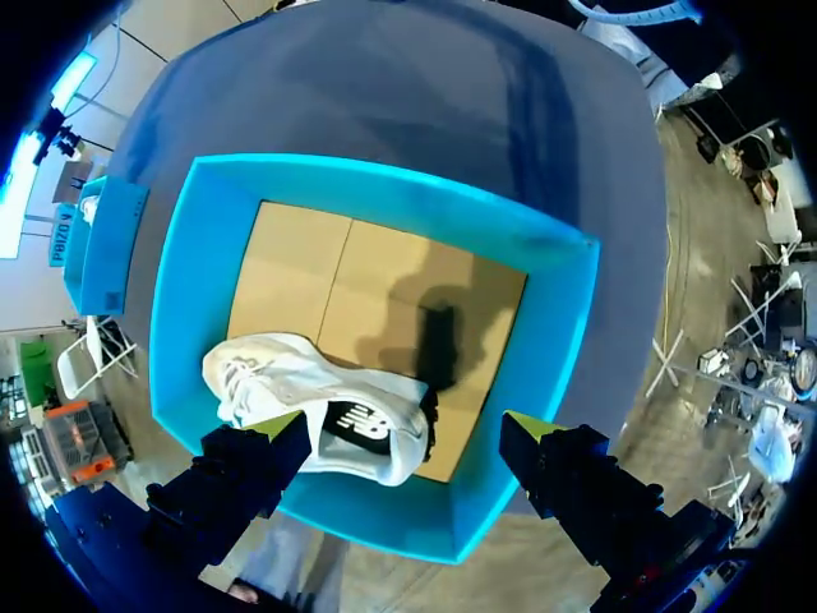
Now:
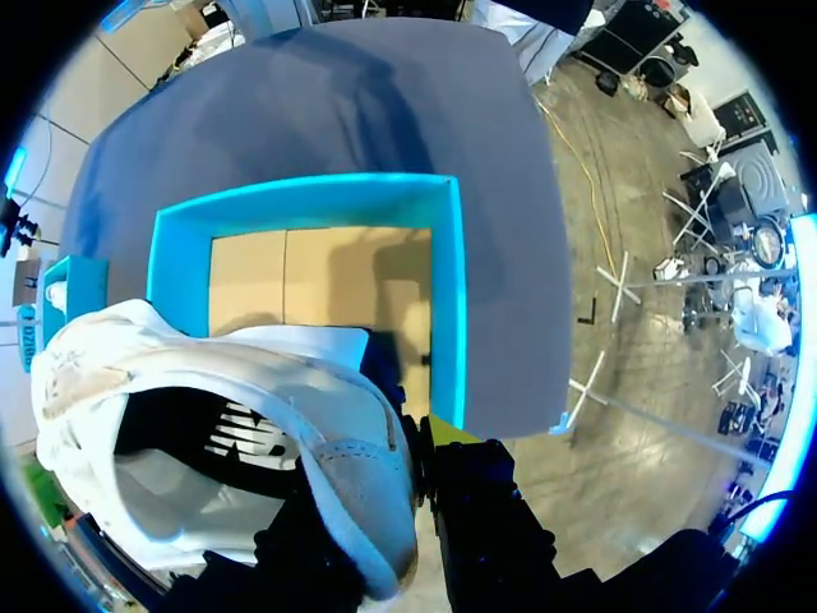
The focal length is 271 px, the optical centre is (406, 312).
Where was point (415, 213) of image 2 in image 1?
[522, 254]
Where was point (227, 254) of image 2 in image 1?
[275, 225]
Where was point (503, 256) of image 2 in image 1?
[593, 328]
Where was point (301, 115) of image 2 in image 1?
[404, 84]
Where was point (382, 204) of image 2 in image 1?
[488, 232]
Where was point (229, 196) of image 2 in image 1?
[285, 160]
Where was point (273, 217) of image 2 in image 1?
[341, 200]
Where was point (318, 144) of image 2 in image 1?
[418, 123]
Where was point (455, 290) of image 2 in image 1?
[549, 388]
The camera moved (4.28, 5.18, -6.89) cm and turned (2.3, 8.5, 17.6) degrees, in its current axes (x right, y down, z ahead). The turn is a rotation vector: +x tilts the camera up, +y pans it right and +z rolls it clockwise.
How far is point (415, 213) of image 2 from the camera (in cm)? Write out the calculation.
In image 1: (522, 254)
Lens distortion: too large to triangulate
Estimated depth: about 32.2 cm
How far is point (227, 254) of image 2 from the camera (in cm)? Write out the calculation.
In image 1: (275, 225)
Lens distortion: too large to triangulate
Estimated depth: about 35.6 cm
